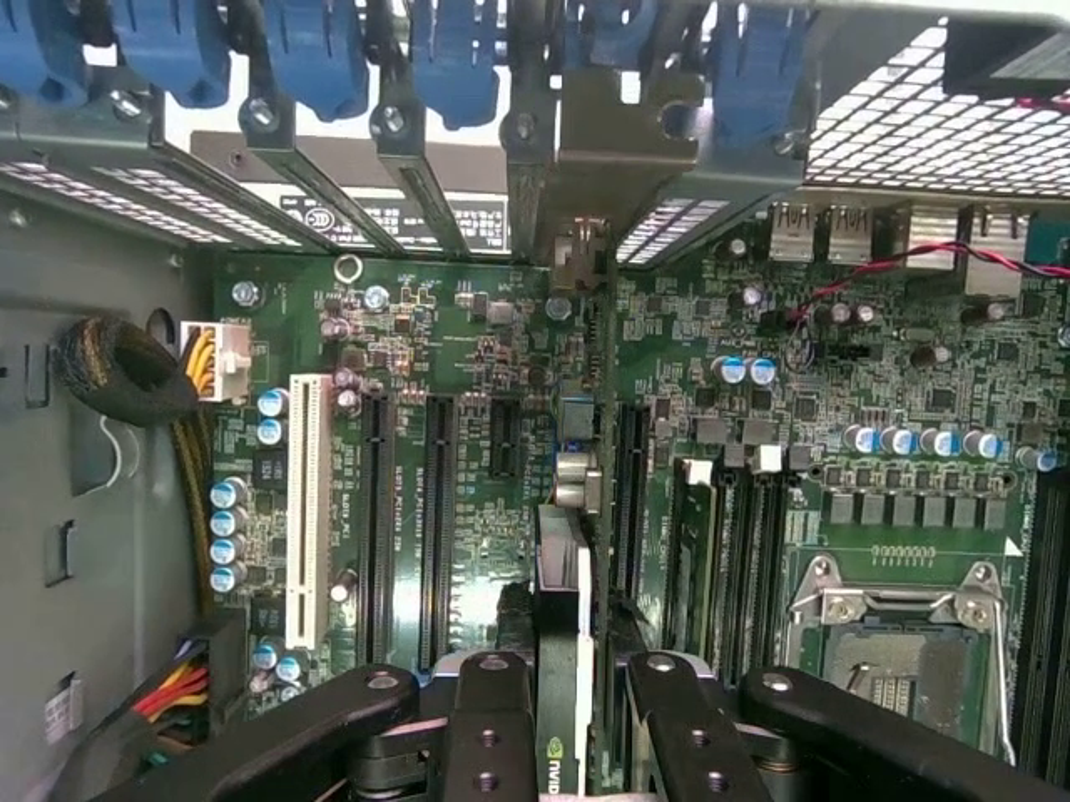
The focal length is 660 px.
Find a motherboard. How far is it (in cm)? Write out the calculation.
Position in the image: (815, 480)
Opposite edges: (214, 456), (1035, 502)
Apparent span = √((1035 − 214)² + (502 − 456)²) = 822 px
Real span ≈ 27.5 cm
Depth = focal length × real span ÷ apparent span = 660 × 27.5 ÷ 822 = 22.1 cm
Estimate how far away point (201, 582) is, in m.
0.213
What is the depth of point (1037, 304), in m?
0.215
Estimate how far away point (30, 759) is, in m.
0.150
